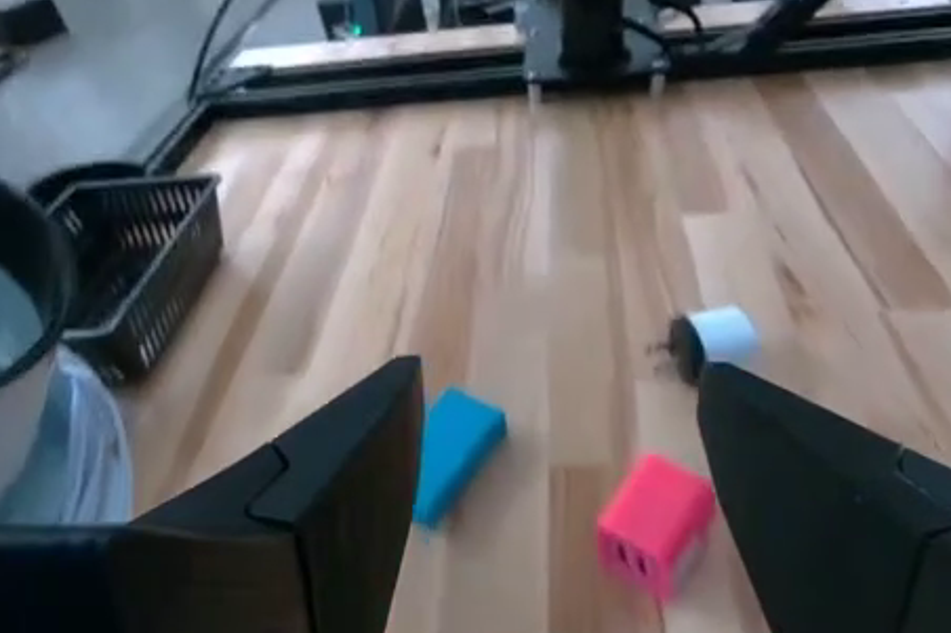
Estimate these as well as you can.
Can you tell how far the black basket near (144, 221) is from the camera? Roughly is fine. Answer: It's about 50 cm away.
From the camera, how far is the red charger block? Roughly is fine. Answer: Its depth is about 26 cm.
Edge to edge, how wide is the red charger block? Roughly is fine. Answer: Approximately 4 cm.
